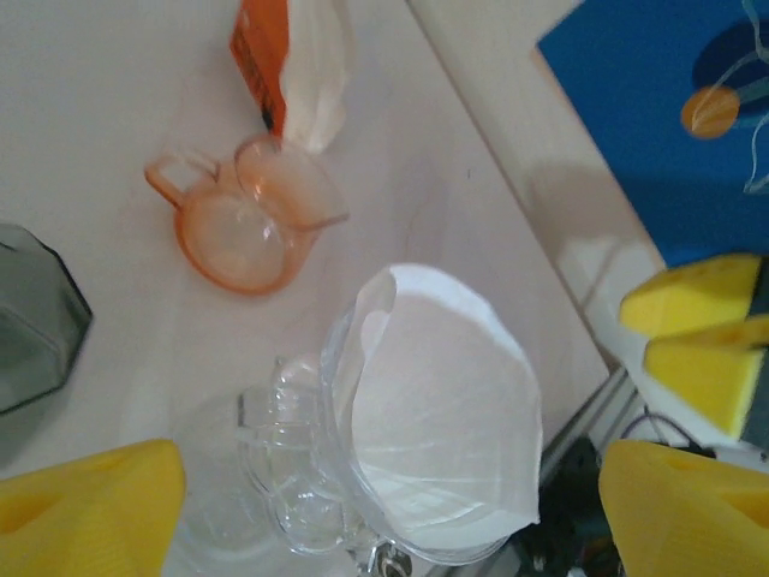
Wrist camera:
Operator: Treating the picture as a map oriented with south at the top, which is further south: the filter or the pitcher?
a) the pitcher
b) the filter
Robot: a
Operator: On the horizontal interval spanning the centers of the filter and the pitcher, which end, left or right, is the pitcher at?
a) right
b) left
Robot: b
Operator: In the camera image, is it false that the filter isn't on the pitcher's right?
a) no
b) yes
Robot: b
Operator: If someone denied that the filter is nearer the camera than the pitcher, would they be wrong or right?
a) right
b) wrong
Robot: b
